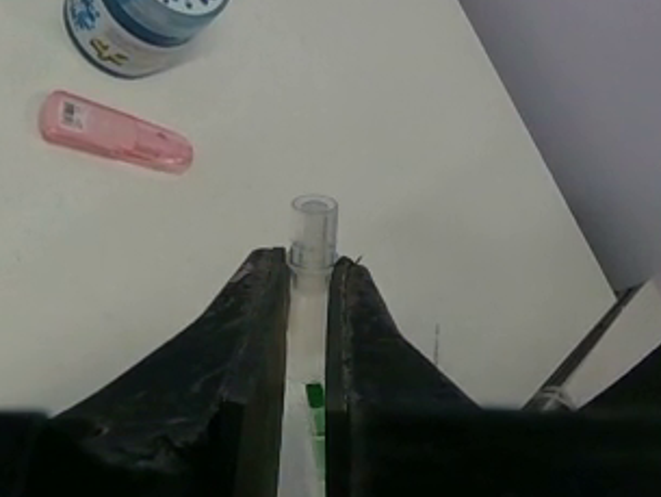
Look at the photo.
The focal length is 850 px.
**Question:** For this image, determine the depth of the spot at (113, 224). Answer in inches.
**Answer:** 17.3in.

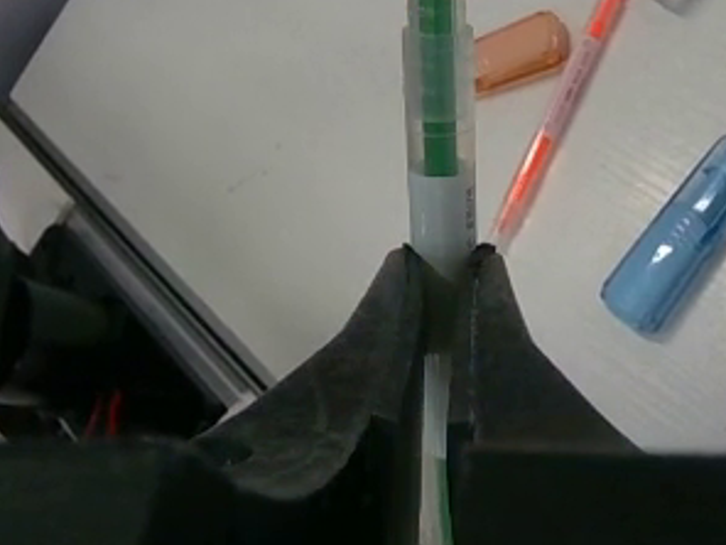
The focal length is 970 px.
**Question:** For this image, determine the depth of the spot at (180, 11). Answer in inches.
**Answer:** 23.8in.

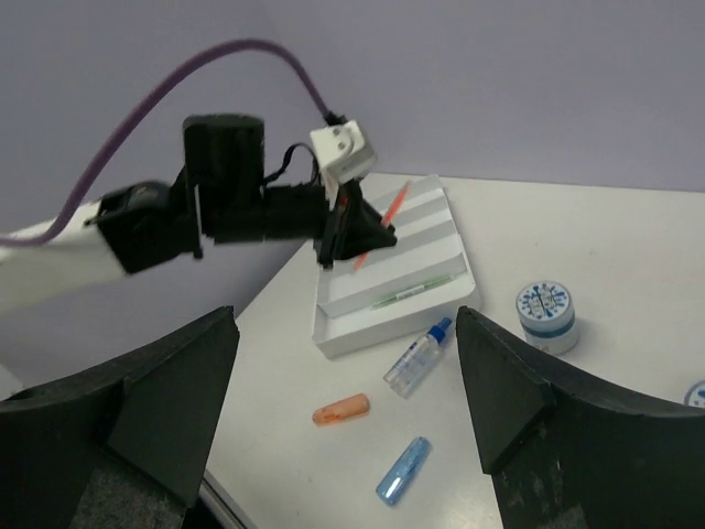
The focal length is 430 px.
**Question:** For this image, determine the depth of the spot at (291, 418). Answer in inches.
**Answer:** 25.4in.

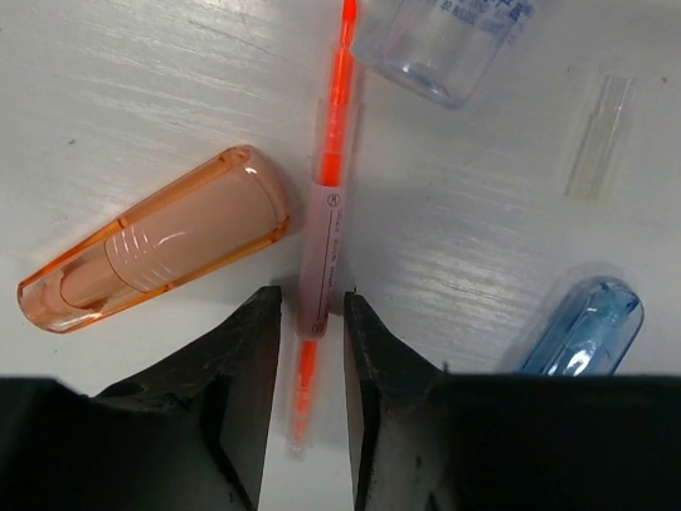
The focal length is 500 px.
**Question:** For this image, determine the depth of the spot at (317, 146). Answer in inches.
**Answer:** 5.2in.

